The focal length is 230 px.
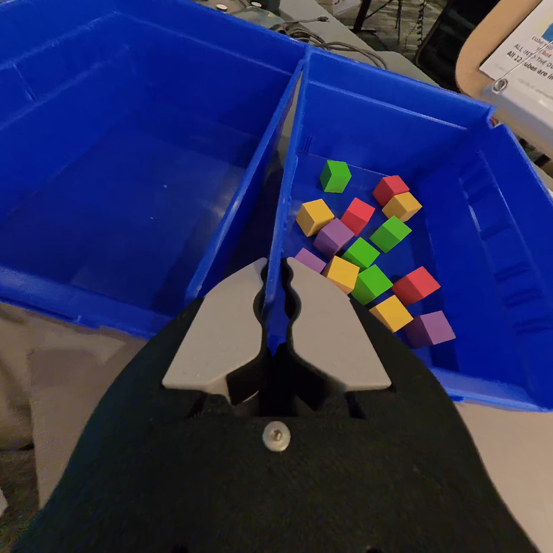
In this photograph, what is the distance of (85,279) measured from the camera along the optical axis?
186mm

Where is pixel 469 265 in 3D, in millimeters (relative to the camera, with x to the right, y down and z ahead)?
(186, -10, 225)

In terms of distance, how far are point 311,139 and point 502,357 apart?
292 mm

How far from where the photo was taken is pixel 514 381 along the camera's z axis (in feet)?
0.544

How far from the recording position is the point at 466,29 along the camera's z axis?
4.552 feet

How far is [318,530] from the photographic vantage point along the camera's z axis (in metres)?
0.038

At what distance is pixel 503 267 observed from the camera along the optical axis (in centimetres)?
19.7

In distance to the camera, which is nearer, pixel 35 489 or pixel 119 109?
pixel 35 489

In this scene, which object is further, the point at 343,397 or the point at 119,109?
the point at 119,109

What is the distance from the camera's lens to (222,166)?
0.889 feet

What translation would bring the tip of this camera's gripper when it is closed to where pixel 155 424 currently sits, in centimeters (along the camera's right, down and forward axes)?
(-2.8, 4.3, -9.0)

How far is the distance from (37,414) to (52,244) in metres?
0.128

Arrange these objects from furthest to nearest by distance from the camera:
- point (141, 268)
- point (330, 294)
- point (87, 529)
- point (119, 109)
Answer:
point (119, 109) > point (141, 268) > point (330, 294) > point (87, 529)

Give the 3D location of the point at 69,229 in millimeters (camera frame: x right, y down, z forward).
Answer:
(-180, -40, 202)

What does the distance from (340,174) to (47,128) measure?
281 mm

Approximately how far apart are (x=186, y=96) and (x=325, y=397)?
1.169 feet

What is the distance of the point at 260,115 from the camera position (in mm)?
283

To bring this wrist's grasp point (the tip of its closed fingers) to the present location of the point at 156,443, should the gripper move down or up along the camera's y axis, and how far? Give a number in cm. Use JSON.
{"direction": "down", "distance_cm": 4.3}

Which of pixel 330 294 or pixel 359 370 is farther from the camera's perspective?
pixel 330 294

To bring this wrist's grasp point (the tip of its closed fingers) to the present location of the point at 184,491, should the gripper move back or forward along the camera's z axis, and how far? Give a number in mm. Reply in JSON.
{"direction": "back", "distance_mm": 102}

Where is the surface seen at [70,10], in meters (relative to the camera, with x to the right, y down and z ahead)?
(-0.174, -0.225, 0.196)

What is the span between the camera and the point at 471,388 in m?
0.142

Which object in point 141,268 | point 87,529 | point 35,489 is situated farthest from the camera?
point 141,268

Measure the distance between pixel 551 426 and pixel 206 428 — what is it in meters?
0.318

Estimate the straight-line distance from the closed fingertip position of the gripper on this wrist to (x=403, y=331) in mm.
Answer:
151

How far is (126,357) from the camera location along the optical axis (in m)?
0.169

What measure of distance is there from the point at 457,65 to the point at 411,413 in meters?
0.416
